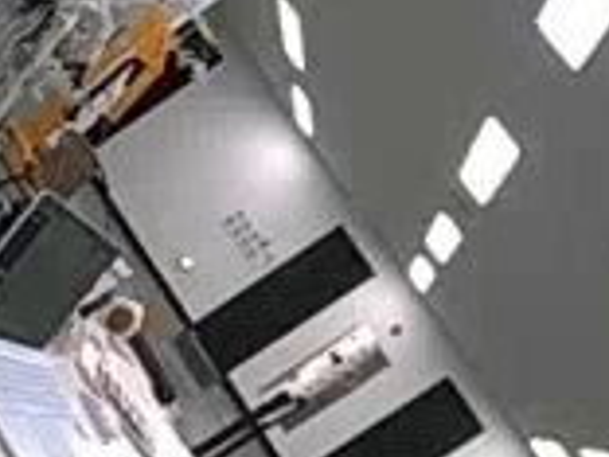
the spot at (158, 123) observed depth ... 8.32 m
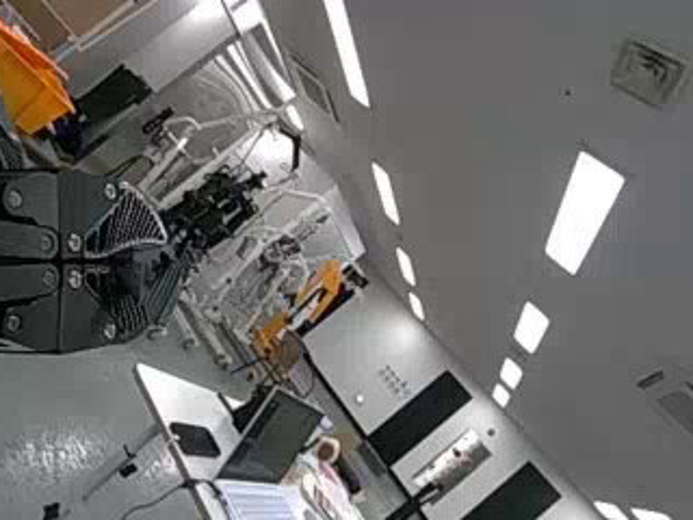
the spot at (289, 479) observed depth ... 1.40 m
